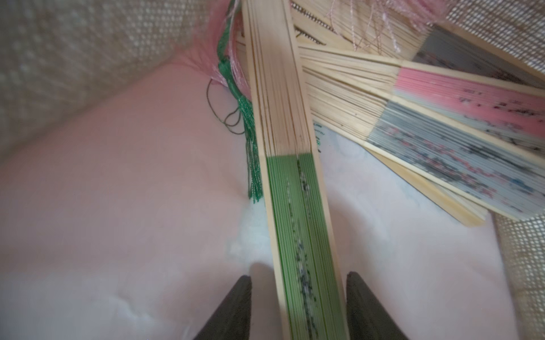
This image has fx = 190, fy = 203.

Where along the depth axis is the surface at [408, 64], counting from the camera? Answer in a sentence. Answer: The camera is 4.8 inches from the surface at [408, 64].
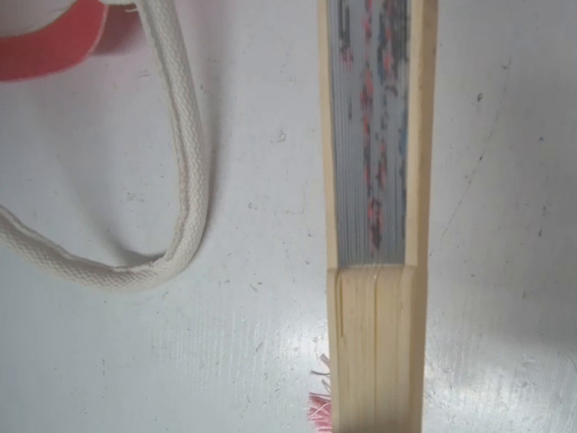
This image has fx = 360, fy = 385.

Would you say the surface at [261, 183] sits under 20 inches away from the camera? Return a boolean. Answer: True
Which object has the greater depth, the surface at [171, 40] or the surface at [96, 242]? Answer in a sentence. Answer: The surface at [96, 242] is the more distant one.
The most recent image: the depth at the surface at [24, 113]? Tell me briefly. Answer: 11.0 inches, roughly.
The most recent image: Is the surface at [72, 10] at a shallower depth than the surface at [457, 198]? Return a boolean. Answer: False
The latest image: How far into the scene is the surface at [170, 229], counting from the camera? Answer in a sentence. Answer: The depth is 8.8 inches.
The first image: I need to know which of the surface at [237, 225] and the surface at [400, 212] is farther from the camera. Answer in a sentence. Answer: The surface at [400, 212] is the farther one.
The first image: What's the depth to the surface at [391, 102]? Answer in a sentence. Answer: I'd estimate 5.1 inches.
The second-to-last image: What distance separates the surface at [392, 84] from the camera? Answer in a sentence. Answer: It's about 5.0 inches away.
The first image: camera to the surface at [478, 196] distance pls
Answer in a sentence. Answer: That's 5.2 inches.
